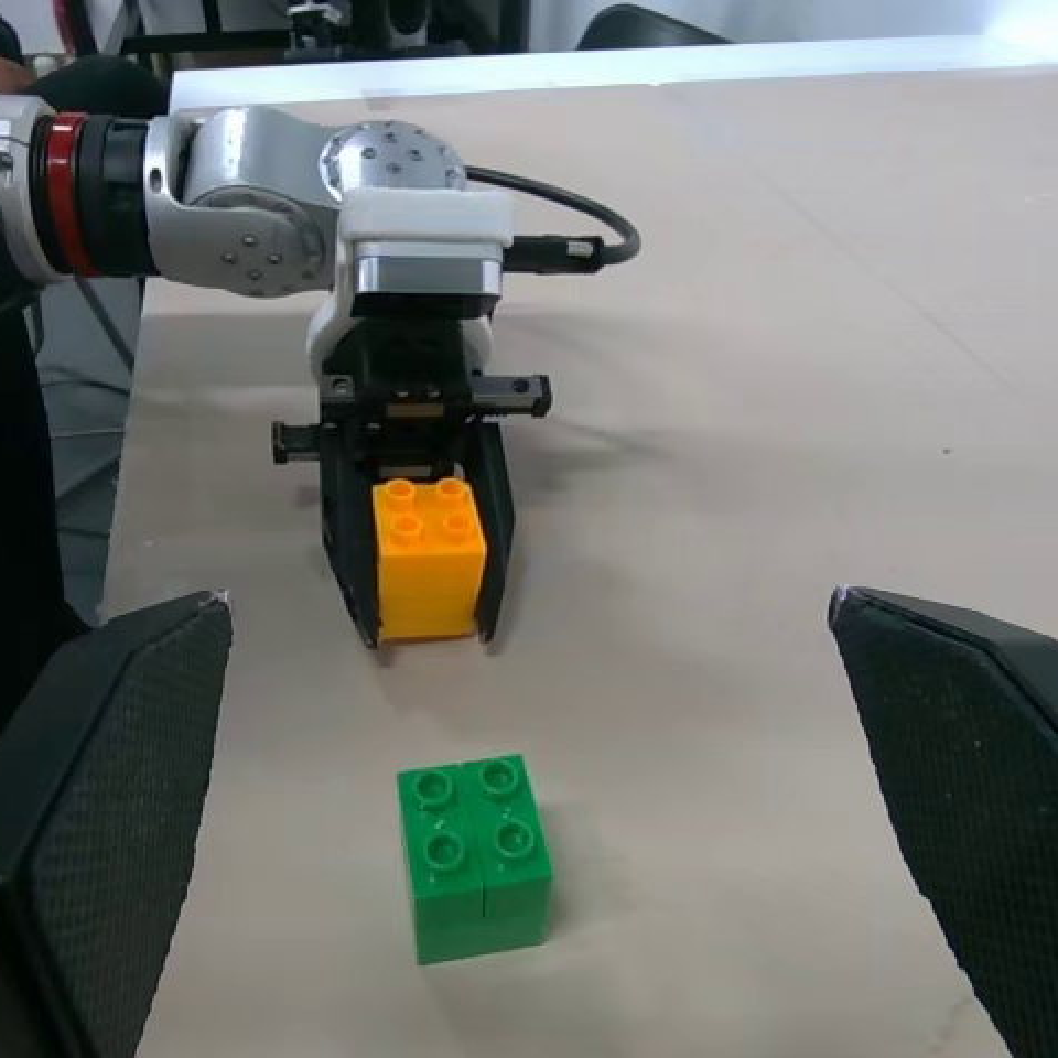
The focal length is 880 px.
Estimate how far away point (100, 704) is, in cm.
6.9
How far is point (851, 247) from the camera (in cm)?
48.1
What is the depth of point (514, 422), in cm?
35.6
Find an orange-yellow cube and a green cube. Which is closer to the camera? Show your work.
Orange-yellow cube: at (428, 523), depth ≈ 25.2 cm
Green cube: at (472, 832), depth ≈ 18.7 cm
Comparison: 18.7 < 25.2
Answer: green cube
